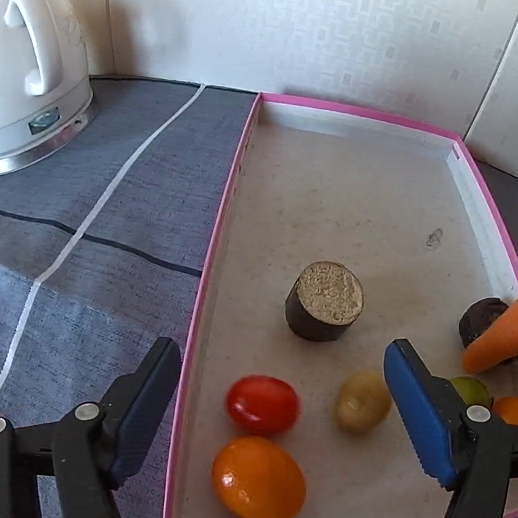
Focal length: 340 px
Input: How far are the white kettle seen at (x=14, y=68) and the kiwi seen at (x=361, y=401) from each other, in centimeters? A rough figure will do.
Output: 31cm
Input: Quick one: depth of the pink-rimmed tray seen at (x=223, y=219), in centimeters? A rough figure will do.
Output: 18cm
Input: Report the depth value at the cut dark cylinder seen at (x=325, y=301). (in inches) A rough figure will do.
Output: 6in
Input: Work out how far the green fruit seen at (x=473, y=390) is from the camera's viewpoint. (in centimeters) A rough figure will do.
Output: 13cm
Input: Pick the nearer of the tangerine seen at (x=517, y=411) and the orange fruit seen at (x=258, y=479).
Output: the orange fruit
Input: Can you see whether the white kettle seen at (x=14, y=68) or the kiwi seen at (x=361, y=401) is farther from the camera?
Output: the white kettle
